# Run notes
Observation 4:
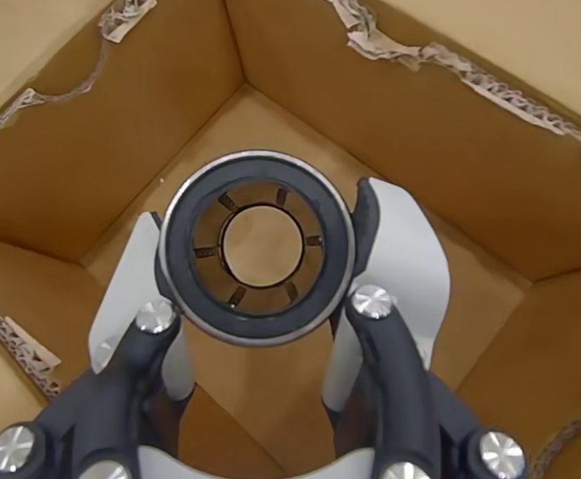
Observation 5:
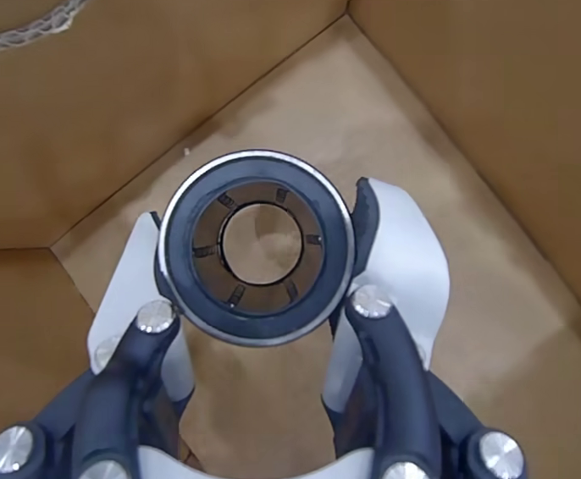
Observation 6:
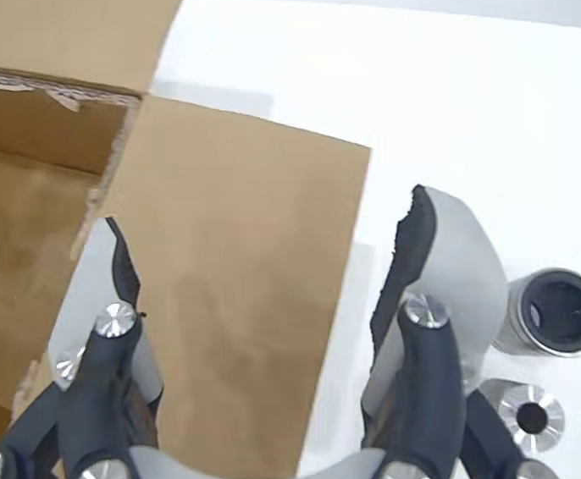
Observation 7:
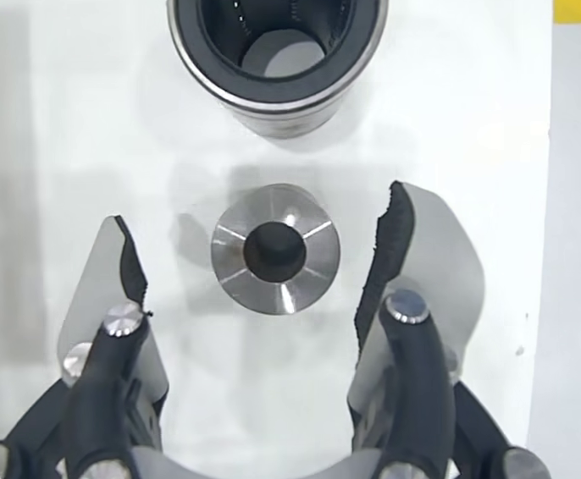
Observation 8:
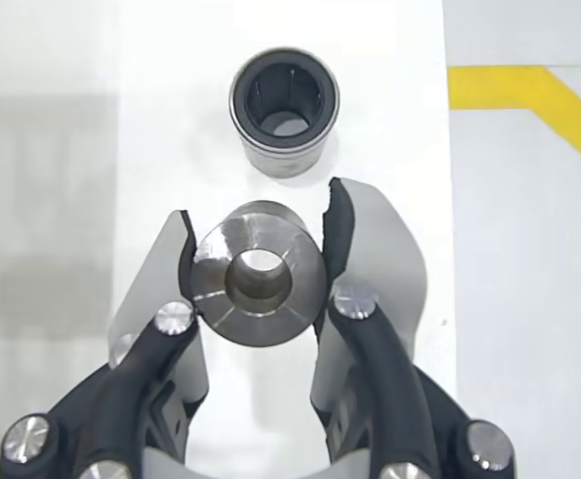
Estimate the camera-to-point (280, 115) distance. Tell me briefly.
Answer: 25.2 centimetres.
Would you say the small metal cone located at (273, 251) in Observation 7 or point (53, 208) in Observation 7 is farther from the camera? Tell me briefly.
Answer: Farther: point (53, 208) in Observation 7
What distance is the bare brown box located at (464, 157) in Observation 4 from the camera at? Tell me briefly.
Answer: Looks like 23.4 centimetres.
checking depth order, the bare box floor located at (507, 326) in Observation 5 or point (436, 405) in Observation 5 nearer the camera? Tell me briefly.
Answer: I'd say point (436, 405) in Observation 5.
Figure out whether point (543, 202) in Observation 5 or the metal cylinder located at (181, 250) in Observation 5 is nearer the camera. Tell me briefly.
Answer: That's the metal cylinder located at (181, 250) in Observation 5.
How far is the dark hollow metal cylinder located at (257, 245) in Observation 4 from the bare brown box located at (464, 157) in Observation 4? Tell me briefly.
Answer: Looks like 16.3 centimetres.
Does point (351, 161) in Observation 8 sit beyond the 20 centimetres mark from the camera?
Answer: Yes.
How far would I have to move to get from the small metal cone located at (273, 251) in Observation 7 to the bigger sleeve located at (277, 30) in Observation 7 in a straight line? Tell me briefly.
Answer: Just about 9.2 centimetres.
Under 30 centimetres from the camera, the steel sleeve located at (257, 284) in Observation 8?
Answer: Yes.
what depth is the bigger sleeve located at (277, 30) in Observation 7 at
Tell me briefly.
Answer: Approximately 15.3 centimetres.
